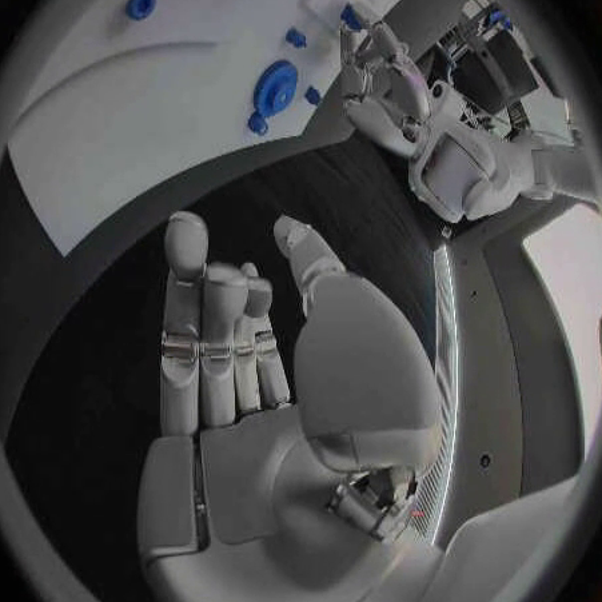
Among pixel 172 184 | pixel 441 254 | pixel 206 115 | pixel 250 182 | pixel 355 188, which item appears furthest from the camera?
pixel 441 254

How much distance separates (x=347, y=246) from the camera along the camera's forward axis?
940 millimetres

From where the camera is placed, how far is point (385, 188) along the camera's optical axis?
1537 mm

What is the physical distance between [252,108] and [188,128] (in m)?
0.09

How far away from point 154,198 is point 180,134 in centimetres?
7.0

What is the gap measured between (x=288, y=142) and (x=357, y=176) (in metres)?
1.16

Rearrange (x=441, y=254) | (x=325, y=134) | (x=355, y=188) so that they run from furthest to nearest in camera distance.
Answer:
(x=441, y=254)
(x=355, y=188)
(x=325, y=134)

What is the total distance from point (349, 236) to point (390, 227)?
0.64m

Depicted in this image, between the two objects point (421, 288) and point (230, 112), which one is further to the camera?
point (421, 288)

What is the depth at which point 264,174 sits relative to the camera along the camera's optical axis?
2.433 ft

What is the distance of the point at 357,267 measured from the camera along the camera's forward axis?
941 mm

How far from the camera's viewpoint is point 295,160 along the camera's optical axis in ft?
2.87

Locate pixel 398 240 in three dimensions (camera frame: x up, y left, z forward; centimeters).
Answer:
(40.8, -83.2, 138.1)

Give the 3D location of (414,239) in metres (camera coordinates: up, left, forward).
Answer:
(0.519, -1.207, 1.662)

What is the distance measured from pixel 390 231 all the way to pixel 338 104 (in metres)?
1.21

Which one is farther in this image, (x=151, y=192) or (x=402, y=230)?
(x=402, y=230)

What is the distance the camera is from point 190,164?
157 mm

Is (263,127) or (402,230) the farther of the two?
(402,230)

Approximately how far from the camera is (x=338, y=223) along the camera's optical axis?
94.6 centimetres

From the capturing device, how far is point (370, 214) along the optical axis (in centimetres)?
119.6

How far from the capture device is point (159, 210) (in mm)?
168

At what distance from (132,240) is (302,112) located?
0.30 m

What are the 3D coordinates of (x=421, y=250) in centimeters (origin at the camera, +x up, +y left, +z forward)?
(44.8, -133.4, 172.2)
